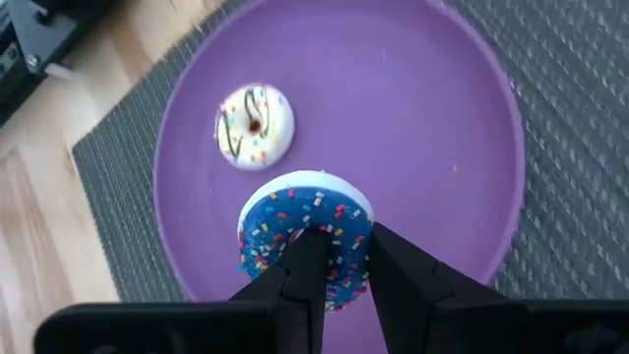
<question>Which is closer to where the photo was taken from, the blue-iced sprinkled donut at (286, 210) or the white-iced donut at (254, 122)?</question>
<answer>The blue-iced sprinkled donut</answer>
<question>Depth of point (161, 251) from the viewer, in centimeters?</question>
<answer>22.2 cm</answer>
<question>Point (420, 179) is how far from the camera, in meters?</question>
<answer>0.154 m</answer>
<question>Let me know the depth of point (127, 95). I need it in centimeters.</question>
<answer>24.7 cm</answer>
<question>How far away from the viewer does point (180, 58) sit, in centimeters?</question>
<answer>22.9 cm</answer>
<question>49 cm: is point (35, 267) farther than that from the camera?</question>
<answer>Nope</answer>
